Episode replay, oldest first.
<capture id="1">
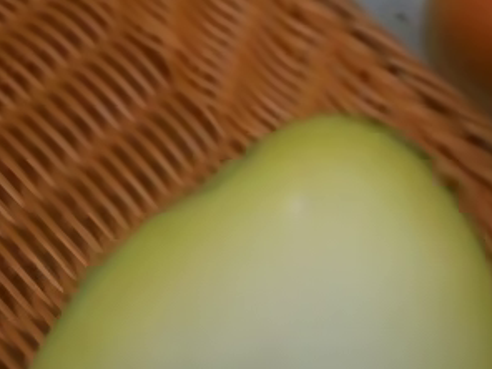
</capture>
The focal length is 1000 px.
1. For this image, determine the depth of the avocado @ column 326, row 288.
103 millimetres
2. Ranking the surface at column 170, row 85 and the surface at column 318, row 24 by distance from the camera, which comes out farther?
the surface at column 170, row 85
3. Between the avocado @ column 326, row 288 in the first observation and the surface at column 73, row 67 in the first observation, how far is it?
211 millimetres
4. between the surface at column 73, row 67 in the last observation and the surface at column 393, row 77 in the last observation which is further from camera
the surface at column 73, row 67 in the last observation
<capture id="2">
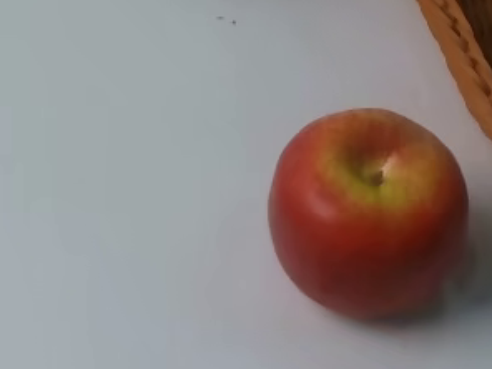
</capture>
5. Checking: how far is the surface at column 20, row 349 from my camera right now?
431 millimetres
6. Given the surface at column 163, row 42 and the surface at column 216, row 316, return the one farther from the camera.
the surface at column 163, row 42
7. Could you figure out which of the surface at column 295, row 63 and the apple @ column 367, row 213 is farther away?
the surface at column 295, row 63
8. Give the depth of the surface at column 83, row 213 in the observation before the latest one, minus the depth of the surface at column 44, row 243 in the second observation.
-180 millimetres
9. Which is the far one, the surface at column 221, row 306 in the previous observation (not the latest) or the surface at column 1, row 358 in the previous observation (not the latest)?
the surface at column 1, row 358 in the previous observation (not the latest)
